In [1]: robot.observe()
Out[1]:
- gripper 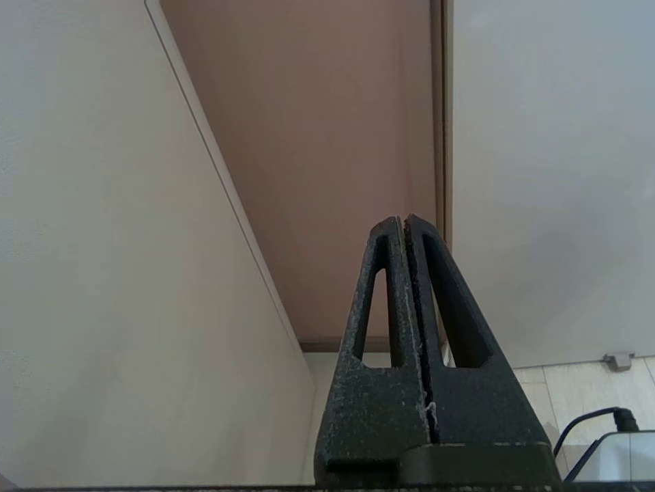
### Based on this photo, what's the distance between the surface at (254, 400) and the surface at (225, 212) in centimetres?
27.6 centimeters

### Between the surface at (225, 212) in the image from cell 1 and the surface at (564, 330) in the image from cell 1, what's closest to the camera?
Should be the surface at (225, 212) in the image from cell 1.

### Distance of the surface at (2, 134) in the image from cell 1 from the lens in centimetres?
Its depth is about 28.7 centimeters.

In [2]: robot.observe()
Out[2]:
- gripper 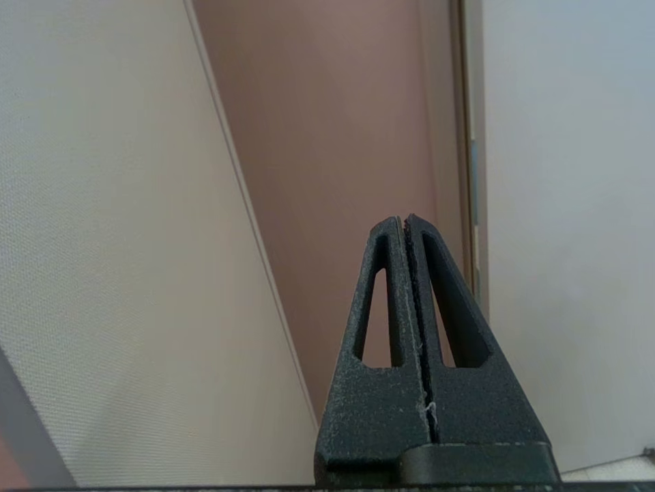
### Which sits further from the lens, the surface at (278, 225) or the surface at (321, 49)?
The surface at (278, 225).

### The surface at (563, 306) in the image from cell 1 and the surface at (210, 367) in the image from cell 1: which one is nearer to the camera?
Should be the surface at (210, 367) in the image from cell 1.

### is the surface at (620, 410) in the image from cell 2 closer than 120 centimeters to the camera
yes

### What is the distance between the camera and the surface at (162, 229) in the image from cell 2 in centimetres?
Roughly 33.2 centimeters from the viewpoint.

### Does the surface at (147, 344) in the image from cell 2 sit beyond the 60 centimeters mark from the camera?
no

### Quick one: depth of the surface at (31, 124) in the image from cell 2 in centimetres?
Looks like 22.1 centimeters.

